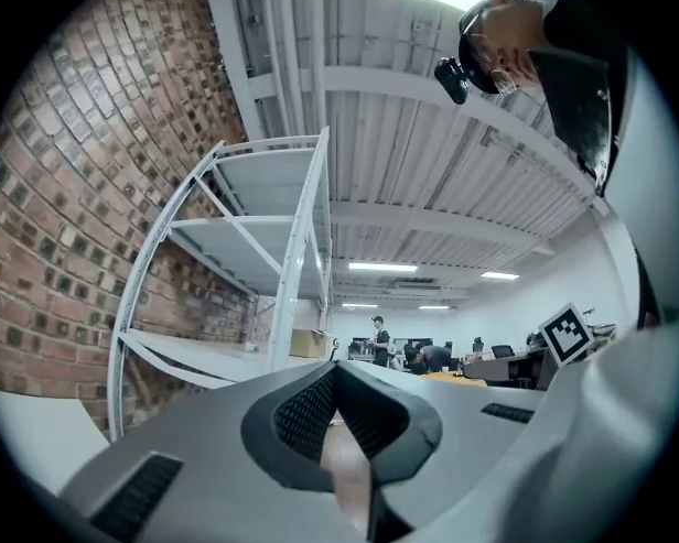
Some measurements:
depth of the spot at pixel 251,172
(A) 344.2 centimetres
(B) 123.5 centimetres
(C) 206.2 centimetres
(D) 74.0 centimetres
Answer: D
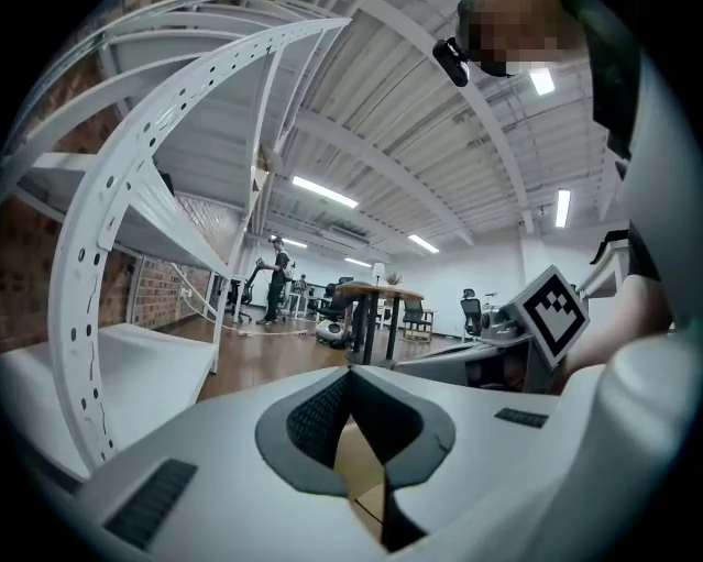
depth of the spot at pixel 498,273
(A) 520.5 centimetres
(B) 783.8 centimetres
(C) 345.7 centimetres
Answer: C
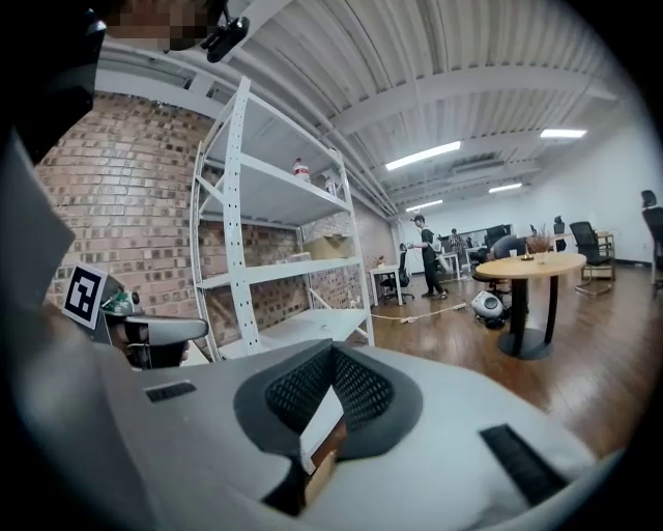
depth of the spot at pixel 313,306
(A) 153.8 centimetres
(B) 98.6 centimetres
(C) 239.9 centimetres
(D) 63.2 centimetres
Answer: A
